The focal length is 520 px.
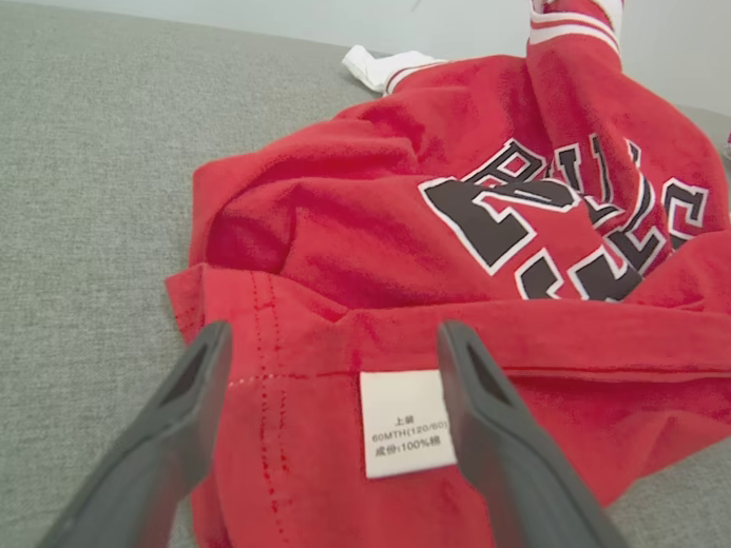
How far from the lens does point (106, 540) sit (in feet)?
0.192

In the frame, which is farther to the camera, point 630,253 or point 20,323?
point 630,253

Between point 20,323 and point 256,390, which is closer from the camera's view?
point 256,390

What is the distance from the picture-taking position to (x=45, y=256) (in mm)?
157

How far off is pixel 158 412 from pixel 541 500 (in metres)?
0.055

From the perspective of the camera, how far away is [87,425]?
0.422 feet

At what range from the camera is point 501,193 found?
0.650 feet

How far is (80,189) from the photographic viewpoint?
0.181 metres

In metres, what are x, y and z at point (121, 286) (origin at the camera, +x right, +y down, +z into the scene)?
(-0.078, 0.004, 0.158)

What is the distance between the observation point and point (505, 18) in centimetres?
59.5

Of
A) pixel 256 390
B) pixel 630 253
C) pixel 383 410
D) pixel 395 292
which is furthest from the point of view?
pixel 630 253

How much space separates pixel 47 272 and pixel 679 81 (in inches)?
33.12

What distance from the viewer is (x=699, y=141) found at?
0.242 m

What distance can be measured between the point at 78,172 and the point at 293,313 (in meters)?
0.118

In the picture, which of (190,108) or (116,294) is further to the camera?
(190,108)

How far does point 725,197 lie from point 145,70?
280 mm

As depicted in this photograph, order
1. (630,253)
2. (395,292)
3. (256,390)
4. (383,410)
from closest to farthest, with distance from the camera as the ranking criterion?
(256,390) → (383,410) → (395,292) → (630,253)

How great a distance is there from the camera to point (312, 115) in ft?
0.879

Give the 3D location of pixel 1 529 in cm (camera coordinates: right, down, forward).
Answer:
(-8.4, 5.9, 10.9)

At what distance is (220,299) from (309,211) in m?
0.045

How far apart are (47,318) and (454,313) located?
12.0 cm

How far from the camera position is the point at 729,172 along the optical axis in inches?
15.50

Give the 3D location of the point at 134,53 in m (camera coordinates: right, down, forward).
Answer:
(-0.126, -0.121, 0.272)
